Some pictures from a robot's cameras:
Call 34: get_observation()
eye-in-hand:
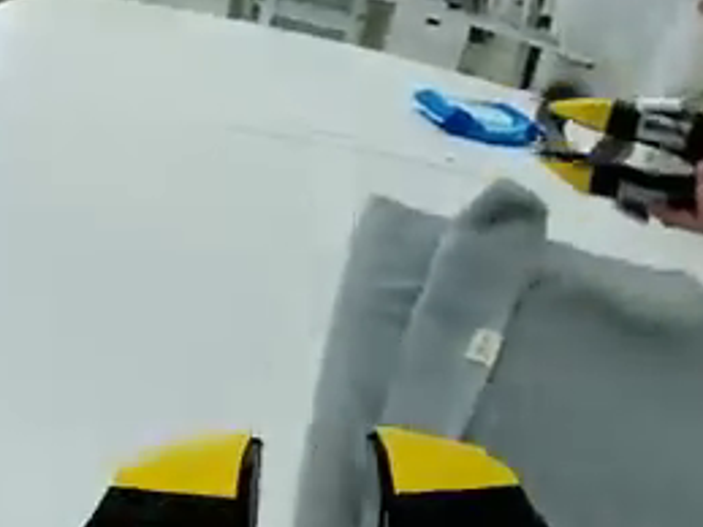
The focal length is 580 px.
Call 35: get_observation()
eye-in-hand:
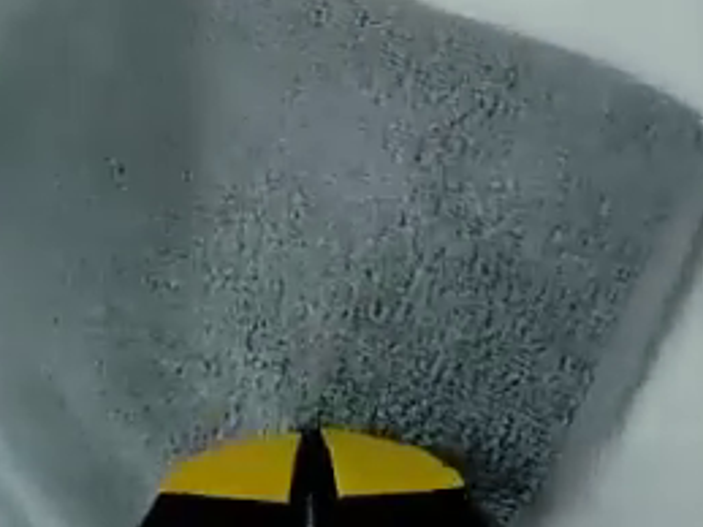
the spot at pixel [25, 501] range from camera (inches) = 6.1
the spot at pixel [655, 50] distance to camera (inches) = 4.4
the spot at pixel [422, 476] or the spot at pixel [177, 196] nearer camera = spot at pixel [422, 476]
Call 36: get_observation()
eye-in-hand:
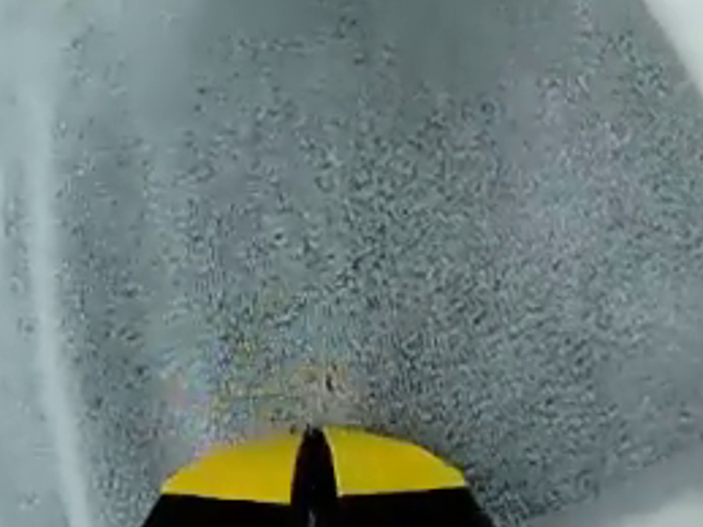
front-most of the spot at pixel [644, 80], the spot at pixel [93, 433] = spot at pixel [644, 80]
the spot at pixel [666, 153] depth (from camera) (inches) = 4.5
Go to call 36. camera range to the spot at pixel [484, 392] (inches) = 4.6
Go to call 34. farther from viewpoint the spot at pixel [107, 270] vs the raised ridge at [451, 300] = raised ridge at [451, 300]
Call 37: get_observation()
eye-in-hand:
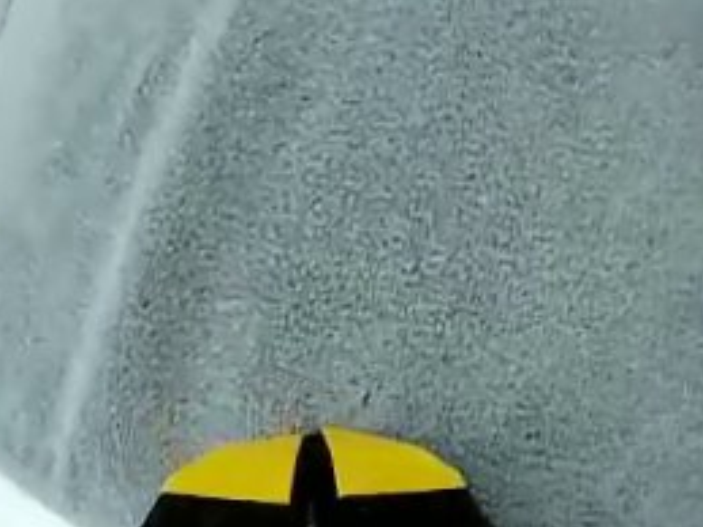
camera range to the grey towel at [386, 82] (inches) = 5.6
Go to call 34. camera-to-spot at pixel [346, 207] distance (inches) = 18.2
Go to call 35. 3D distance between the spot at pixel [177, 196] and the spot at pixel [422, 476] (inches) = 3.7
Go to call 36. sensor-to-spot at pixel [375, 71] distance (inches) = 5.4
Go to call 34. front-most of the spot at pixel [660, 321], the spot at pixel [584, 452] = spot at pixel [584, 452]
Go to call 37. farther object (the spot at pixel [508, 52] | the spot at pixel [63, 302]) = spot at pixel [63, 302]
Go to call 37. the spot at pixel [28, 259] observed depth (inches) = 6.7
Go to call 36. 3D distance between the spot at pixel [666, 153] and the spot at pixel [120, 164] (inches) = 5.7
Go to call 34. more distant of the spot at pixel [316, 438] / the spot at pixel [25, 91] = spot at pixel [25, 91]
